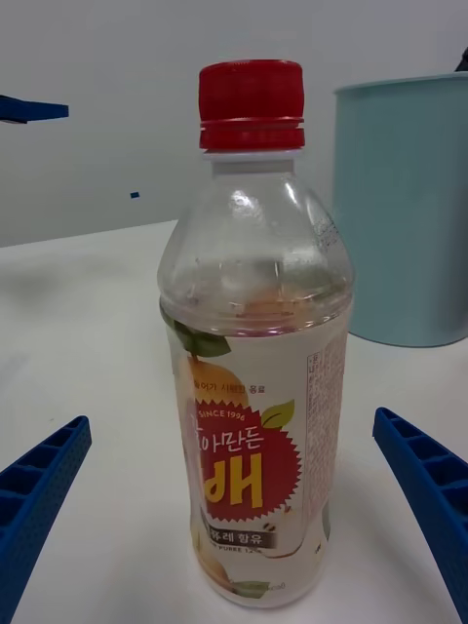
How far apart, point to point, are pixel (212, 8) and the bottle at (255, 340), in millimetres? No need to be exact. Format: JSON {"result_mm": 1530}
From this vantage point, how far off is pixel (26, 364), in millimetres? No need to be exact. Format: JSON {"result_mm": 365}
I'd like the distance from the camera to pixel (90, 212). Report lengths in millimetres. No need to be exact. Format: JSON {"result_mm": 1305}
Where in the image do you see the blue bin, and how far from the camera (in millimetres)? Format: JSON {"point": [405, 210], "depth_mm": 309}
